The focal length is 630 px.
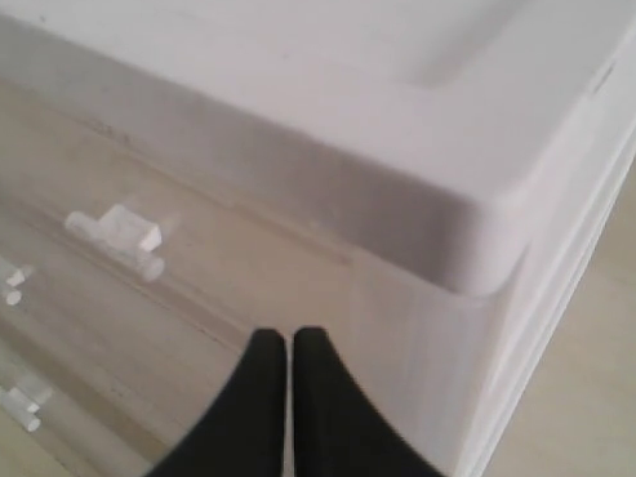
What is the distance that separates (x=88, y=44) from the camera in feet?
0.361

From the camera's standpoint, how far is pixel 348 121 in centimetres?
9.1

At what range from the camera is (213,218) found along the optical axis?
0.475 ft

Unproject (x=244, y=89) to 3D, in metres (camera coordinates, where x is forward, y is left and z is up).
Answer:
(0.098, 0.011, 0.023)

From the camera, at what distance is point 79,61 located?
0.371 feet

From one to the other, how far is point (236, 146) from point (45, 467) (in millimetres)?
251

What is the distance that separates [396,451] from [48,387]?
0.285 meters

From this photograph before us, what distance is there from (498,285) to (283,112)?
0.129 ft

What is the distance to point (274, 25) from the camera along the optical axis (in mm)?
120

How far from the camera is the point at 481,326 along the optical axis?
0.109m

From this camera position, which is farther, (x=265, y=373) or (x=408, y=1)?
(x=408, y=1)

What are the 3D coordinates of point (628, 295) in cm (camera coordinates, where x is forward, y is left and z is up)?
(37.1, -17.5, -3.2)

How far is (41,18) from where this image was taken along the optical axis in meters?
0.117

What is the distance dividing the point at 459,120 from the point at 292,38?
0.042 meters

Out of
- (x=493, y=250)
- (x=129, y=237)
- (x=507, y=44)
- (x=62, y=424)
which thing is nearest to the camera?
(x=493, y=250)

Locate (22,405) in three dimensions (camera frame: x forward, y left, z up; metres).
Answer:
(0.312, 0.144, -0.081)

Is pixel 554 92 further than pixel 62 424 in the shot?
No

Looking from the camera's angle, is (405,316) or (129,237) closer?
(405,316)

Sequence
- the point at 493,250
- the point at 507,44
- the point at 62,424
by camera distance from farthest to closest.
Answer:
the point at 62,424, the point at 507,44, the point at 493,250

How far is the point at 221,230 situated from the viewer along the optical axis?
0.481ft

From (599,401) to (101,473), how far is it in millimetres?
237

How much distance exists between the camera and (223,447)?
78 mm

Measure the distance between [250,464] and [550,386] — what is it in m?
0.287
